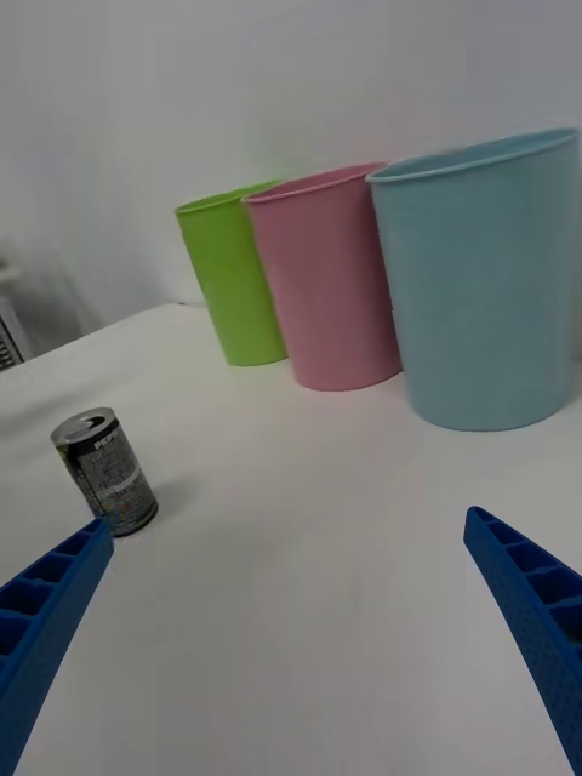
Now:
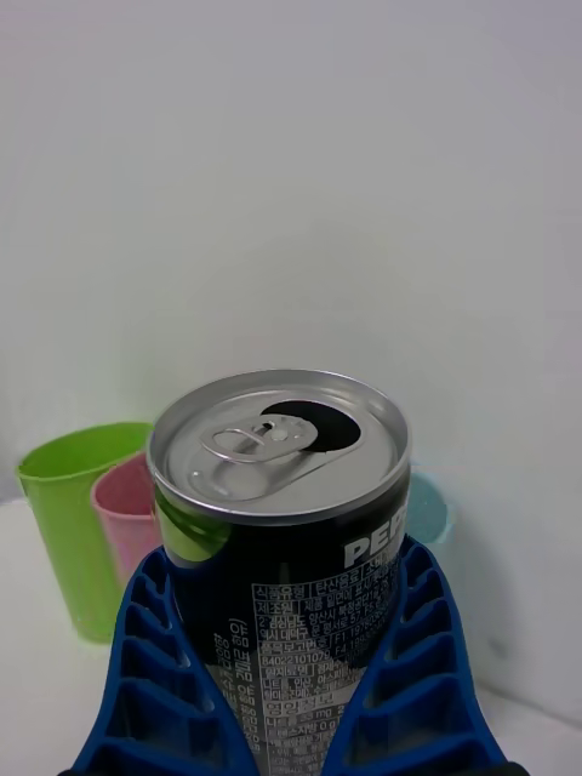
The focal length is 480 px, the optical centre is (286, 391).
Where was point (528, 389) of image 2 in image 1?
out of view
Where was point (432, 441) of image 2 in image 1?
[563, 97]
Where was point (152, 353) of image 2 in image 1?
[278, 101]
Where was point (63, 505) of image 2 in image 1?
[213, 231]
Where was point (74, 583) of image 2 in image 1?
[224, 310]
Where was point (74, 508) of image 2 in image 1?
[222, 234]
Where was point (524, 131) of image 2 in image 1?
out of view
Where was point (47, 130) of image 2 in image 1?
out of view
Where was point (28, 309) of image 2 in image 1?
[158, 99]
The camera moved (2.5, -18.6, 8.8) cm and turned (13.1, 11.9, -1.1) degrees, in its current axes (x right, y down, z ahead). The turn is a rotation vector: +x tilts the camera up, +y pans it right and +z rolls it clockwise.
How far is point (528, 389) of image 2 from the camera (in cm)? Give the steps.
Match in image 1: out of view, so can't triangulate
Depth by eye: about 34.1 cm
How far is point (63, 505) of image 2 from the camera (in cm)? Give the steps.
Match in image 1: (213, 231)
Lens distortion: small
With the camera's turn undone = (213, 231) rotated by (-13.1, -11.9, 1.1) degrees = (114, 339)
Disparity in y = 339 - 505 = -166 px
Pixels from centre = 339 - 391 = -52 px
Depth = (focal length * move down - pixels from centre * move ahead) / disparity = (480 * (-18.6) - (-52) * 8.8) / (-166) = (-8928 - (-457.6)) / (-166) = -8470.4 / (-166) = 51.0 cm
